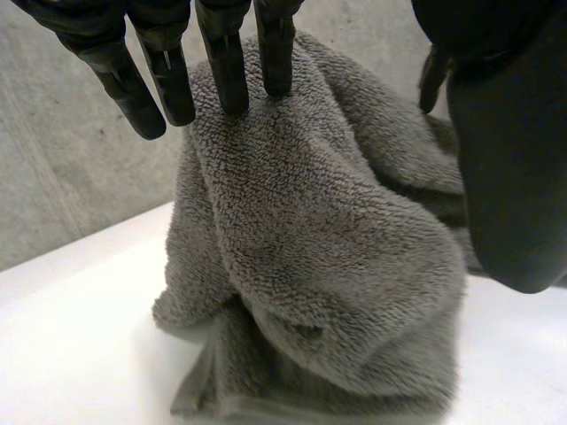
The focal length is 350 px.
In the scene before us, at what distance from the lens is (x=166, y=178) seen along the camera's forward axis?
0.64 m

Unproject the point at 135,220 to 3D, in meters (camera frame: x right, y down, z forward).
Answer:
(-0.255, 0.008, 0.596)

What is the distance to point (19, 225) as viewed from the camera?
527 millimetres

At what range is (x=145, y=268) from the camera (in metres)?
0.40

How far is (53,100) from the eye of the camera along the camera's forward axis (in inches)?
20.66

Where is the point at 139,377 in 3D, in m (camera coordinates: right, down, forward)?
(-0.109, 0.122, 0.260)

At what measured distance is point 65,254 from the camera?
1.697 feet

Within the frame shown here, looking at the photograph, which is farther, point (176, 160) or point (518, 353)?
point (176, 160)

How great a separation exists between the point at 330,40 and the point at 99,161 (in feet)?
1.88

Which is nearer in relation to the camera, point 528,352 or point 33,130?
point 528,352

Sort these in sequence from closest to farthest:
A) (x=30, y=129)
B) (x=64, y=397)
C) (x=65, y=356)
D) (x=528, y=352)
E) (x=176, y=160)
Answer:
(x=528, y=352)
(x=64, y=397)
(x=65, y=356)
(x=30, y=129)
(x=176, y=160)

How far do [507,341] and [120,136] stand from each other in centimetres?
59.7

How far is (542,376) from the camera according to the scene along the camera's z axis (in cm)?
20.0

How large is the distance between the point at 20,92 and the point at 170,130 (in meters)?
0.22

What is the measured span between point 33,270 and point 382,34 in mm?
919

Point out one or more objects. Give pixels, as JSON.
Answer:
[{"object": "towel", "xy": [319, 257]}]

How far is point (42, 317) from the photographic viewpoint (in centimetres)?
35.2

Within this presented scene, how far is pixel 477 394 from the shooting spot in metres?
0.20
